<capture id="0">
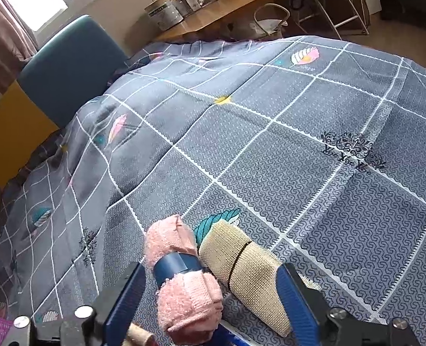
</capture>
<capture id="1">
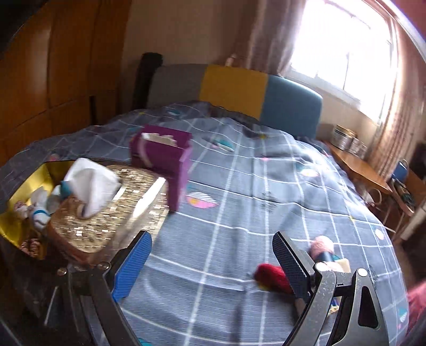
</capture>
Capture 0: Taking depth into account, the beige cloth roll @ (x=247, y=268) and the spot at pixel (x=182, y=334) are 6.7 centimetres apart.
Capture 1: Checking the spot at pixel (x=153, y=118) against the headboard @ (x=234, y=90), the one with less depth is the spot at pixel (x=153, y=118).
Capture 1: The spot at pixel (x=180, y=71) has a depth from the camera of 85.5 centimetres.
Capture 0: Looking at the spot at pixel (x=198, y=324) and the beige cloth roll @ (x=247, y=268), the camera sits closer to the spot at pixel (x=198, y=324).
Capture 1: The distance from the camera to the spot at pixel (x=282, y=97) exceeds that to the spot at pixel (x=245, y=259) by 53.5 centimetres.
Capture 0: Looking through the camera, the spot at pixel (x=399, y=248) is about 13.0 centimetres away.
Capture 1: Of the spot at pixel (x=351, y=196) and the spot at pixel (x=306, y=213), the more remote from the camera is the spot at pixel (x=351, y=196).
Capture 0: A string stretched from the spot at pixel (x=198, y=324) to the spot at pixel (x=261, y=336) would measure 5.6 centimetres.
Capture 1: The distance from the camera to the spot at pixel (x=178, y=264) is 23.0 centimetres.
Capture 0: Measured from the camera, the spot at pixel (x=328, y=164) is 20.9 centimetres away.
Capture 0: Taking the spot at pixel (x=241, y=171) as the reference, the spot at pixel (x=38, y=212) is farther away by 22.5 centimetres.
